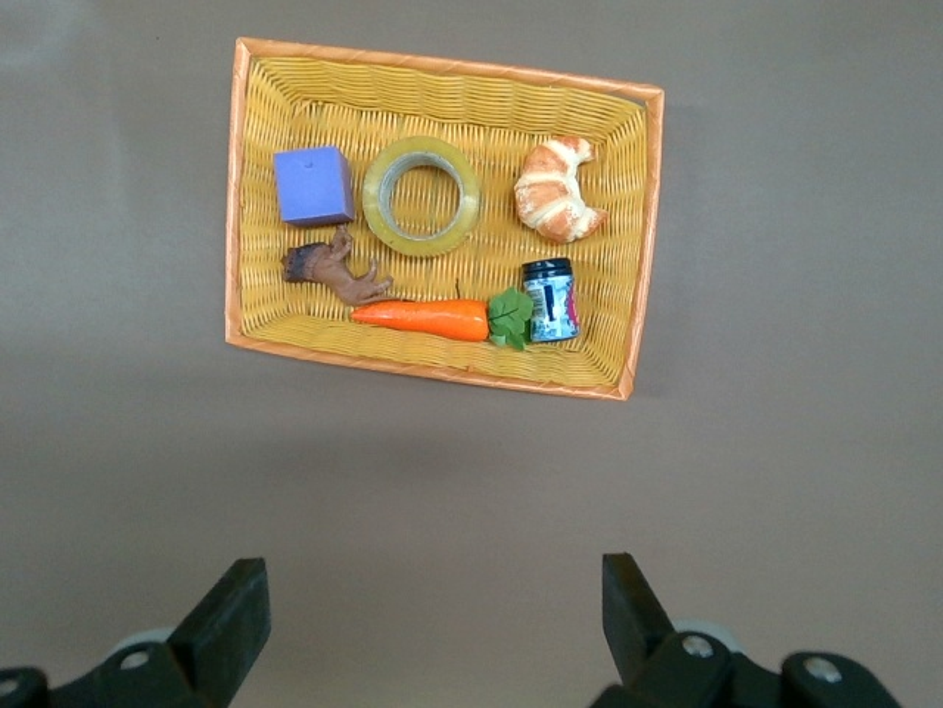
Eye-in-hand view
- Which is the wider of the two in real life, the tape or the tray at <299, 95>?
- The tray.
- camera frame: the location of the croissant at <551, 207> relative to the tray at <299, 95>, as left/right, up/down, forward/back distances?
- 24.8 centimeters right, 12.1 centimeters down, 2.8 centimeters back.
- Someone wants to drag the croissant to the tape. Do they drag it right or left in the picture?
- Left.
